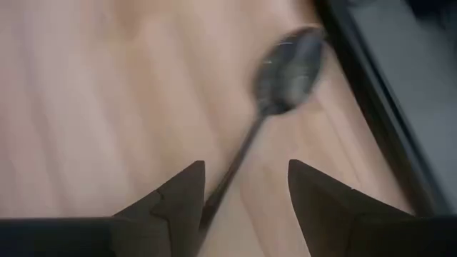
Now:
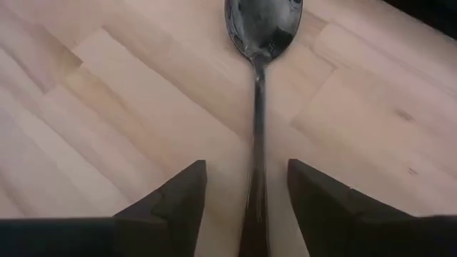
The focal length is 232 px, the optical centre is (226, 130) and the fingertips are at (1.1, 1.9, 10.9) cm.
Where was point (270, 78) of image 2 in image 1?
[267, 126]
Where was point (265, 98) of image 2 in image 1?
[256, 136]
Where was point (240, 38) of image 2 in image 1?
[260, 91]
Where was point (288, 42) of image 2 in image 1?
[290, 108]
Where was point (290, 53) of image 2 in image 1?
[288, 115]
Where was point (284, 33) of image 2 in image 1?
[290, 102]
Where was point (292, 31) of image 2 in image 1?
[298, 103]
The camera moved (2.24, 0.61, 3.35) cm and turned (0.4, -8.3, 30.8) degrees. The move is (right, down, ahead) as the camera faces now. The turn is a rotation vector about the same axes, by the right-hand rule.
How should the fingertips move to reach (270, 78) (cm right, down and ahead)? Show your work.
Match in image 1: (267, 126)
Lens distortion: small, but the point shifts too little to triangulate reliably
Depth ≈ 12.5 cm
Right of the camera = (x - centre x) × depth / focal length = (270 - 226) × 12.5 / 232 = 2.4 cm
Down from the camera = (y - centre y) × depth / focal length = (78 - 130) × 12.5 / 232 = -2.8 cm
Offset = (right, down, depth) - fingertips = (2.4, -2.8, 12.5) - (1.1, 1.9, 10.9) = (1.3, -4.7, 1.6) cm
Between the fingers? no
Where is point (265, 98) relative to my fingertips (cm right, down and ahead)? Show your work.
Match in image 1: (256, 136)
Lens distortion: small
With the camera's turn undone = (256, 136) rotated by (-0.4, 8.3, -30.8) degrees = (289, 112)
Parallax in x = 289 - 265 = 24 px
Pixels from centre = 289 - 226 = 63 px
Depth = (focal length × move right - pixels from centre × move ahead) / parallax = (232 × 2.24 - 63 × 3.35) / 24 = (519.68 - 211.05) / 24 = 308.63 / 24 = 12.9 cm
Right of the camera = (x - centre x) × depth / focal length = (265 - 226) × 12.9 / 232 = 2.2 cm
Down from the camera = (y - centre y) × depth / focal length = (98 - 130) × 12.9 / 232 = -1.8 cm
Offset = (right, down, depth) - fingertips = (2.2, -1.8, 12.9) - (1.1, 1.9, 10.9) = (1.1, -3.7, 2.0) cm
Between the fingers? no
